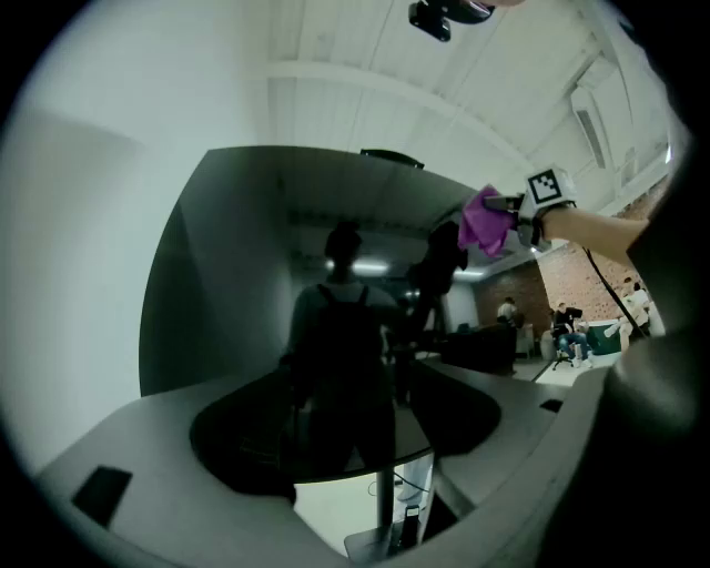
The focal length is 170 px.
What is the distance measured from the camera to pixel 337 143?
1.327m

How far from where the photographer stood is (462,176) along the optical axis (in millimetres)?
1716

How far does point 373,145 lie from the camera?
4.502ft

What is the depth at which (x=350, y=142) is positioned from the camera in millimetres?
1326

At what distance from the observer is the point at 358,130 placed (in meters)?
1.212

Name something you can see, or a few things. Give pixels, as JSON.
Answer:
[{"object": "screen", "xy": [243, 287]}, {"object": "cloth", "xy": [484, 222]}, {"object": "brick wall", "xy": [571, 282]}]
